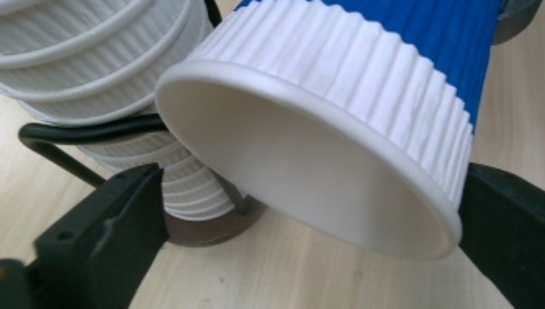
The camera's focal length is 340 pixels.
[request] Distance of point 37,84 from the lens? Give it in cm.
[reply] 10.0
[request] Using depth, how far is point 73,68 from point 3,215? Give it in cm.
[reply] 22.3
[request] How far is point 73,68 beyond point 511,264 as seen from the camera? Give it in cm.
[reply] 3.1
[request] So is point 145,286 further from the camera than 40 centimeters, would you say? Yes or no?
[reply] no
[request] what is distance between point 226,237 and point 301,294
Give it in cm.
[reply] 5.9
